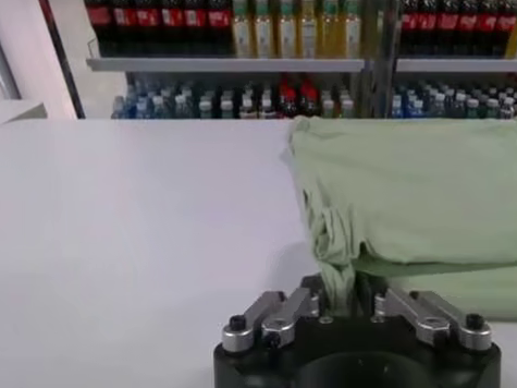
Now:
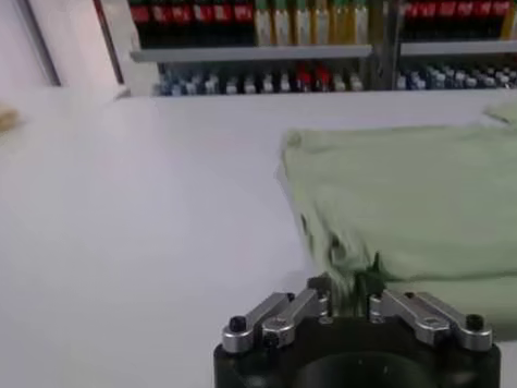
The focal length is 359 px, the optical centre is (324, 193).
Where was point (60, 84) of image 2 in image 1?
[20, 97]
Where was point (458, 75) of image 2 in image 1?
[459, 95]
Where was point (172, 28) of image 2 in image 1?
[137, 34]
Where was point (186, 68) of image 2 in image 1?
[156, 79]
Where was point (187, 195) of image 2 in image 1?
[25, 319]
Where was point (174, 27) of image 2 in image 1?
[139, 33]
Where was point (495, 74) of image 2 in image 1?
[498, 95]
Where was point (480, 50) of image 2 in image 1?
[484, 69]
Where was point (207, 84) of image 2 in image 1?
[177, 98]
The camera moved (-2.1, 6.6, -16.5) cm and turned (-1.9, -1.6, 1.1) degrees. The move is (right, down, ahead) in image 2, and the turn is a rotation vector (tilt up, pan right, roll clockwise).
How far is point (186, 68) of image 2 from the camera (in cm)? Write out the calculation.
Same point in image 1: (156, 79)
Lens distortion: small
Without the rotation = (156, 79) rotated by (1.9, 1.6, -1.1) degrees = (164, 70)
Shift in x = 164 − 186 = -22 px
Pixels from centre = 164 − 324 = -160 px
Depth = (focal length × move right − pixels from centre × move ahead) ÷ shift = (359 × (-2.1) − (-160) × (-16.5)) ÷ (-22) = (-753.9 − 2640) ÷ (-22) = -3393.9 ÷ (-22) = 154.3 cm
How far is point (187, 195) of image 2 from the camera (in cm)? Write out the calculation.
Same point in image 1: (25, 319)
Lens distortion: small
Without the rotation = (25, 319) rotated by (1.9, 1.6, -1.1) degrees = (47, 309)
Shift in x = 47 − 187 = -140 px
Pixels from centre = 47 − 324 = -277 px
Depth = (focal length × move right − pixels from centre × move ahead) ÷ shift = (359 × (-2.1) − (-277) × (-16.5)) ÷ (-140) = (-753.9 − 4570.5) ÷ (-140) = -5324.4 ÷ (-140) = 38.0 cm
